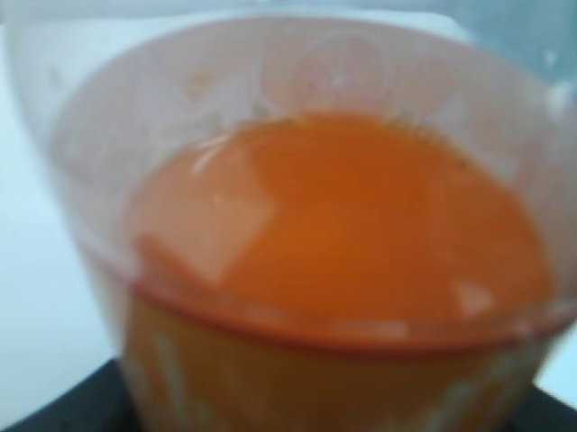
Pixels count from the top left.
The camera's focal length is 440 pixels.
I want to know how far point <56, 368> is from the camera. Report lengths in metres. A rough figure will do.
The camera is 0.19 metres from point <56, 368>.
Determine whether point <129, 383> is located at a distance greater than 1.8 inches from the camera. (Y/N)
Y.
